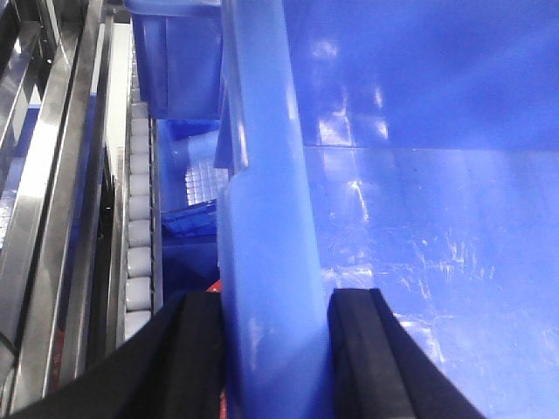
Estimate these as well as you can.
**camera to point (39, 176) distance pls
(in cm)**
46.1

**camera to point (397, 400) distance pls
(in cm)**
6.9

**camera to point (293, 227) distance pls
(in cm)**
10.3

